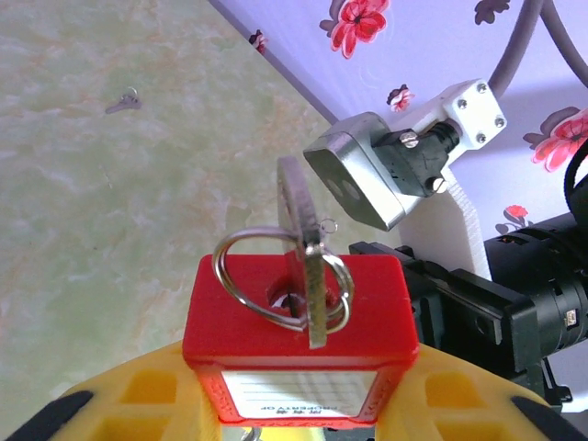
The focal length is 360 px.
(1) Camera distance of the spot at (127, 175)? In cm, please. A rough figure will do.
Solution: Maybe 37cm.
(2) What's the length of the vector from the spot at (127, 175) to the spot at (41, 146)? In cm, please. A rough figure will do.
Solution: Roughly 8cm.
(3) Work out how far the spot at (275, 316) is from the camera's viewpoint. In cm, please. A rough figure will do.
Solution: The depth is 6cm.
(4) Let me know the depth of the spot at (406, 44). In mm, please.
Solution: 541mm, roughly.
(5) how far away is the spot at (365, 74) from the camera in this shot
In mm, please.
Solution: Around 592mm.
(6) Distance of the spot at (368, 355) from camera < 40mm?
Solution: No.
